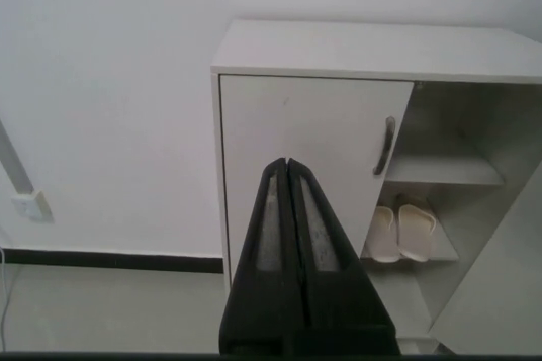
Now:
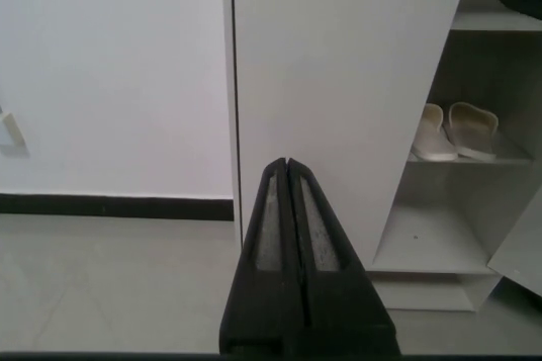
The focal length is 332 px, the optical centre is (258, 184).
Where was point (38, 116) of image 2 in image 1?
[64, 194]
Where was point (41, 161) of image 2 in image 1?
[65, 226]
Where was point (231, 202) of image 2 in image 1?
[221, 260]
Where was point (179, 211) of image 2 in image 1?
[181, 265]
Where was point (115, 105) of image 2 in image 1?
[129, 188]
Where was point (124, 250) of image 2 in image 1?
[135, 301]
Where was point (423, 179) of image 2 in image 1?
hidden
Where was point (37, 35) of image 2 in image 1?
[67, 139]
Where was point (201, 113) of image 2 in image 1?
[201, 196]
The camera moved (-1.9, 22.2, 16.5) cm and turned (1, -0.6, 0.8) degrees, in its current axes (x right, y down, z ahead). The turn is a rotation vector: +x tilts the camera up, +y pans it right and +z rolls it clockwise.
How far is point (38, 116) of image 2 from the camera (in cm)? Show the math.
Match in image 1: (64, 194)
Lens distortion: small
Without the rotation = (64, 194) rotated by (-1, 0.6, -0.8) degrees = (69, 202)
Parallax in y = 202 - 116 = 86 px
Pixels from centre = 202 - 184 = 18 px
Depth = (focal length × move down - pixels from centre × move ahead) / parallax = (332 × 22.2 - 18 × 16.5) / 86 = (7370.4 - 297) / 86 = 7073.4 / 86 = 82.2 cm
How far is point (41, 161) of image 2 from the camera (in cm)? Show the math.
Match in image 1: (65, 226)
Lens distortion: small
Without the rotation = (65, 226) rotated by (-1, 0.6, -0.8) degrees = (70, 234)
Parallax in y = 234 - 161 = 73 px
Pixels from centre = 234 - 184 = 50 px
Depth = (focal length × move down - pixels from centre × move ahead) / parallax = (332 × 22.2 - 50 × 16.5) / 73 = (7370.4 - 825) / 73 = 6545.4 / 73 = 89.7 cm
